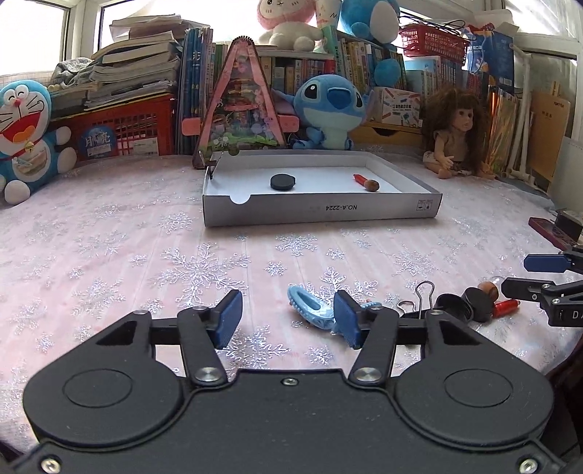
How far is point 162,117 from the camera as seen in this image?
49.7 cm

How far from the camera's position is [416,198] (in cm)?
31.7

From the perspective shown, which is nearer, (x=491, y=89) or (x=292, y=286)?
(x=292, y=286)

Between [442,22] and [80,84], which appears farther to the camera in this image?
[442,22]

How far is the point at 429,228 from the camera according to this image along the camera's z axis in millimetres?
312

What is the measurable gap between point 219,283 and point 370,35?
2.353 ft

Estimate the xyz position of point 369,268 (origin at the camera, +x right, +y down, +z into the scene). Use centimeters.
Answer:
(7.1, 3.4, 23.5)

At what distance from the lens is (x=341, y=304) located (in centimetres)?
12.1

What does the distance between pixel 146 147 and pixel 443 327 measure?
61.1 cm

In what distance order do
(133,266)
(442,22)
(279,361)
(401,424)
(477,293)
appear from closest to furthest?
1. (401,424)
2. (279,361)
3. (477,293)
4. (133,266)
5. (442,22)

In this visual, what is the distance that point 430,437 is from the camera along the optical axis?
0.036 meters

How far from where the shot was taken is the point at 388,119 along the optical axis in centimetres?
62.3

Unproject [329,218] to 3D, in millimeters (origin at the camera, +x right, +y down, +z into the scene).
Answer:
(43, -13, 301)

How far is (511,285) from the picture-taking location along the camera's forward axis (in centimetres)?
17.6

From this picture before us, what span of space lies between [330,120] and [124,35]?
1.836 feet

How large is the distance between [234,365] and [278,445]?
0.114 meters

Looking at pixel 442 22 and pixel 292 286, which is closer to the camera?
pixel 292 286

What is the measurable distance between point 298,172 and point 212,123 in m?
0.187

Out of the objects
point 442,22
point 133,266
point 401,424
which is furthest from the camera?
point 442,22

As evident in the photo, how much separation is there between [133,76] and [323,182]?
1.477 ft

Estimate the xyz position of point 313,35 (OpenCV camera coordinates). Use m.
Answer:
(0.060, -0.493, 0.563)

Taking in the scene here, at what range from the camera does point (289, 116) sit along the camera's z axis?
514 mm

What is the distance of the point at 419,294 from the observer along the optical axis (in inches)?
8.05
